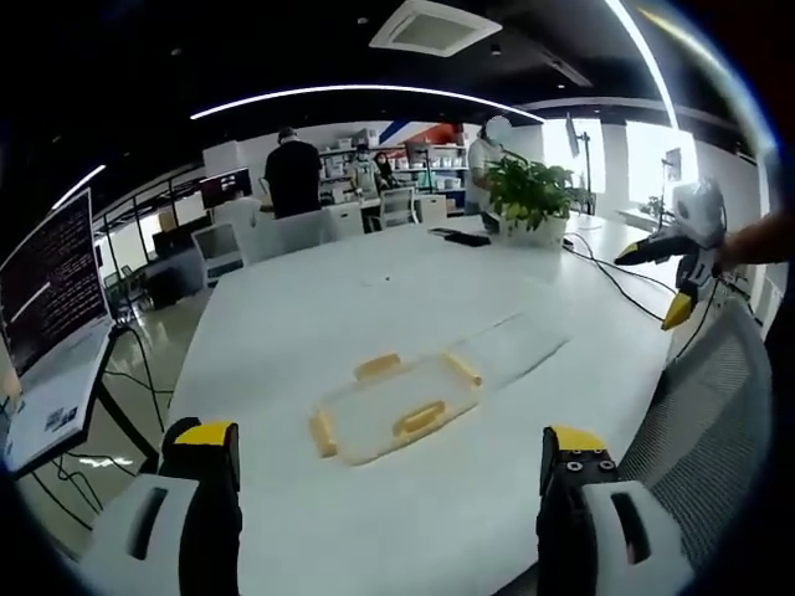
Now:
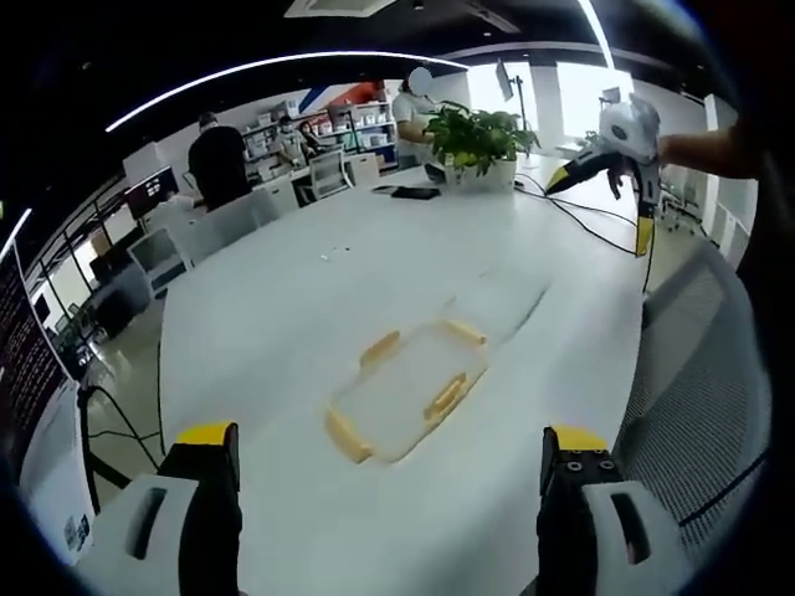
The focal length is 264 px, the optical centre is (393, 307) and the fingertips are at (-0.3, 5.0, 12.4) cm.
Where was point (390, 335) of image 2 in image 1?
[388, 357]
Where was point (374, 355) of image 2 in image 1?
[372, 371]
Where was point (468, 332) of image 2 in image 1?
[466, 370]
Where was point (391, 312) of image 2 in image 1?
[403, 339]
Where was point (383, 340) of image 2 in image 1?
[380, 359]
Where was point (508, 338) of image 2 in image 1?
[508, 382]
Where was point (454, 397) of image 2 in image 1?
[428, 423]
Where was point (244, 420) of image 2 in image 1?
[244, 403]
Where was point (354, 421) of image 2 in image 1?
[335, 422]
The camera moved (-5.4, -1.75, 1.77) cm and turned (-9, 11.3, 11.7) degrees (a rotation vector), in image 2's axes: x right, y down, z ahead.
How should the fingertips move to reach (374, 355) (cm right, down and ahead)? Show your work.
Match in image 1: (372, 371)
Lens distortion: small
Corrected for the turn = (372, 371) rotated by (9, -11.3, -11.7) degrees = (329, 338)
Parallax in x = 329 − 374 = -45 px
Pixels from centre = 329 − 393 = -64 px
Depth = (focal length × move right − pixels from centre × move ahead) / parallax = (264 × (-5.4) − (-64) × 1.77) / (-45) = (-1425.6 − (-113.28)) / (-45) = -1312.32 / (-45) = 29.2 cm
Right of the camera ≈ -2.1 cm
Down from the camera ≈ 5.5 cm
From the fingertips = (right, down, depth) − fingertips = (-2.1, 5.5, 29.2) − (-0.3, 5.0, 12.4) = (-1.8, 0.5, 16.8) cm
Between the fingers? no
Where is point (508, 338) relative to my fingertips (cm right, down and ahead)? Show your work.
Match in image 1: (508, 382)
Lens distortion: small
Corrected for the turn = (508, 382) rotated by (9, -11.3, -11.7) degrees = (456, 318)
Parallax in x = 456 − 508 = -52 px
Pixels from centre = 456 − 393 = 63 px
Depth = (focal length × move right − pixels from centre × move ahead) / parallax = (264 × (-5.4) − 63 × 1.77) / (-52) = (-1425.6 − 111.51) / (-52) = -1537.11 / (-52) = 29.6 cm
Right of the camera ≈ 13.9 cm
Down from the camera ≈ 3.8 cm
From the fingertips = (right, down, depth) − fingertips = (13.9, 3.8, 29.6) − (-0.3, 5.0, 12.4) = (14.2, -1.2, 17.2) cm
Between the fingers? no
